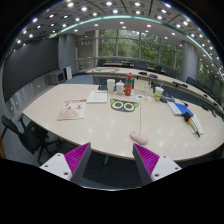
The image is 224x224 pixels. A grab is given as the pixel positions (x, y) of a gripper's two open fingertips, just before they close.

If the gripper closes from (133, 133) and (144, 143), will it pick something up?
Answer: No

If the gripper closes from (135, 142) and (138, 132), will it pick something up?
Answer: Yes

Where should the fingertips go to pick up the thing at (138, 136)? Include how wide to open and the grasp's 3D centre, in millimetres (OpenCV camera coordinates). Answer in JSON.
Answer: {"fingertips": [[136, 144], [142, 133]], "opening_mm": 89, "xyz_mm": [150, 146, 448]}

